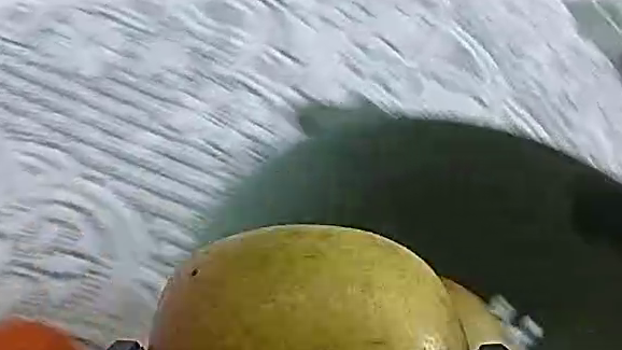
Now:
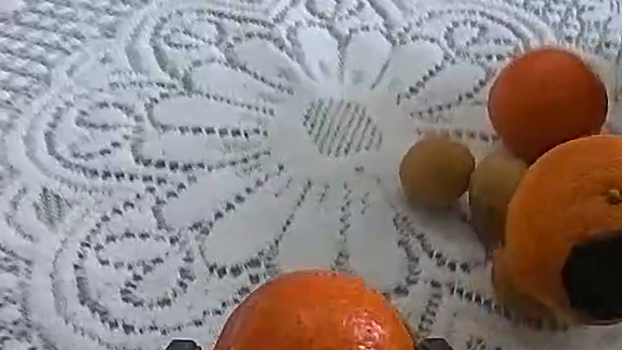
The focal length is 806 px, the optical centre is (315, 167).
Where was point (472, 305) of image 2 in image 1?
out of view
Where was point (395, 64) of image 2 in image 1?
out of view
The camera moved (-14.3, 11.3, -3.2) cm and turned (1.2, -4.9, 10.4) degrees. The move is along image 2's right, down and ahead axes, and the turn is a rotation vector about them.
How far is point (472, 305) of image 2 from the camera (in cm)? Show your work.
Same point in image 1: out of view, so can't triangulate
Depth ≈ 24.8 cm
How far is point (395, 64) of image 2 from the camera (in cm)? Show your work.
Same point in image 1: out of view, so can't triangulate
Depth ≈ 34.2 cm
